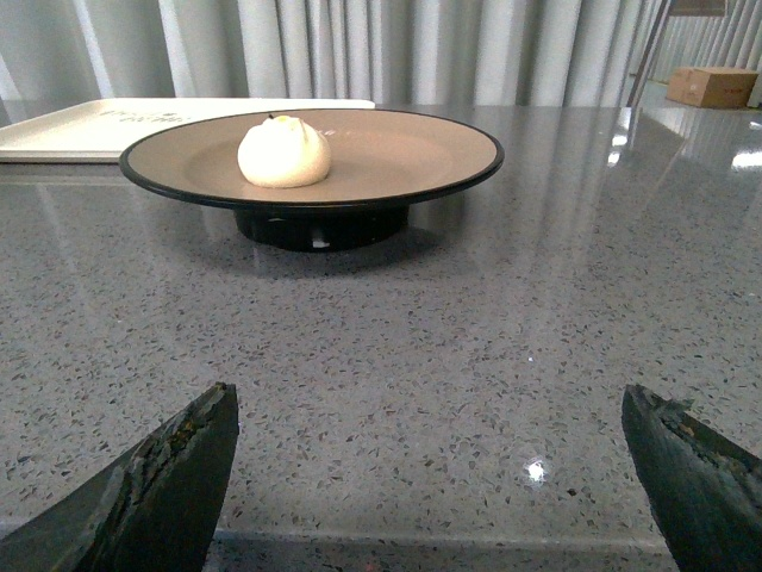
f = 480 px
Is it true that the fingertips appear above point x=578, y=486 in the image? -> Yes.
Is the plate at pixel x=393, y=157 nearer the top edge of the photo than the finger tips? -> Yes.
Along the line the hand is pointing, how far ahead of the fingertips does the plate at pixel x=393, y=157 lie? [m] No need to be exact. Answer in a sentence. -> Moving straight along its axis, the tool tip reaches the level of the plate at pixel x=393, y=157 after 0.27 m.
